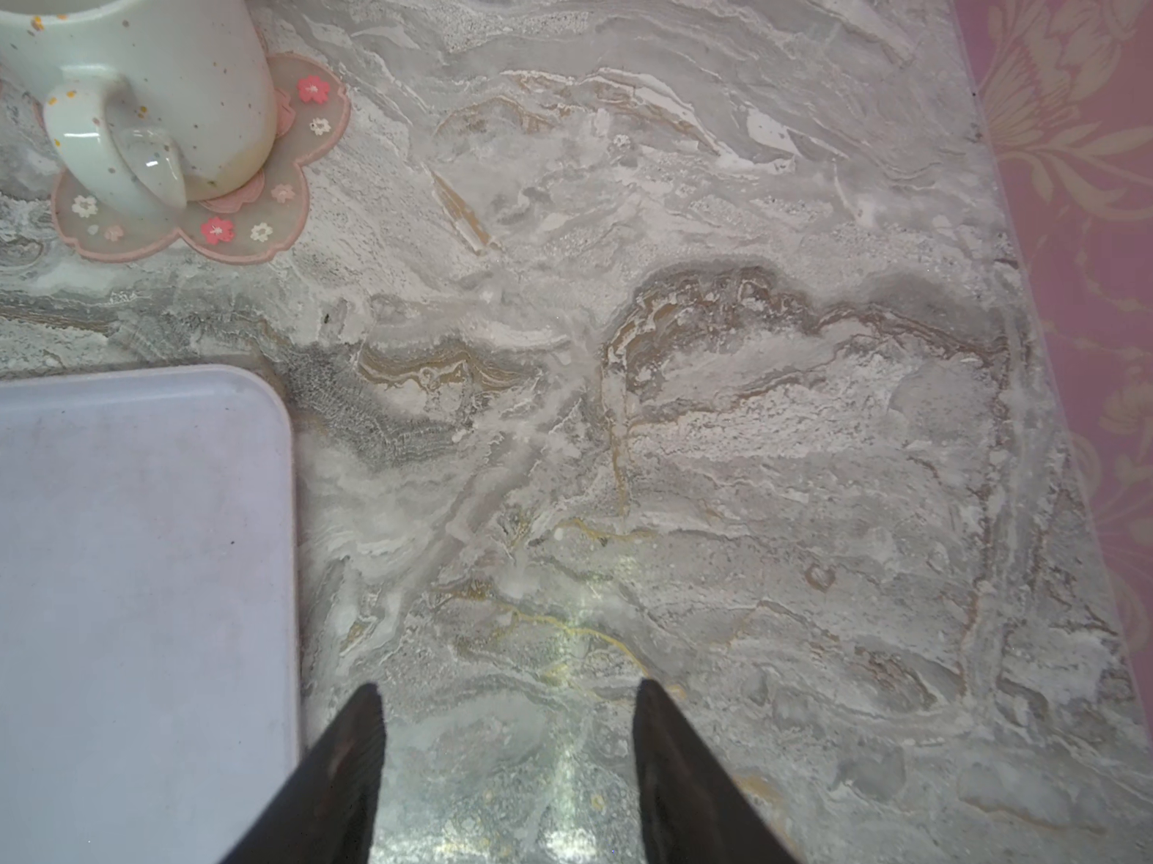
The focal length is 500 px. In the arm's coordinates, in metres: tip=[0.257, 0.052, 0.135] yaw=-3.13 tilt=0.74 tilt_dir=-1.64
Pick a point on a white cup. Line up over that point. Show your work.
White cup: pixel (141, 68)
Where the gripper would land: (478, 636)
Gap right in the image ≈ -0.123 m
Gap up in the image ≈ 0.183 m
Image right, in the arm's axes = (cos(yaw), sin(yaw)) = (cos(-3.13), sin(-3.13)) = (-1.000, -0.012)
Image up, in the arm's axes = (-sin(yaw), cos(yaw)) = (0.012, -1.000)
Move = gap right × image right + gap up × image up = -0.123 × (-1.000, -0.012) + 0.183 × (0.012, -1.000) = (0.125, -0.182) m
New position = tip + move = (0.257, 0.052) + (0.125, -0.182) = (0.382, -0.130) m
Length of the move = √(0.125² + (-0.182)²) = 0.221 m
Already lined up (within 0.02 m)? 0.221 ≥ 0.02, so no
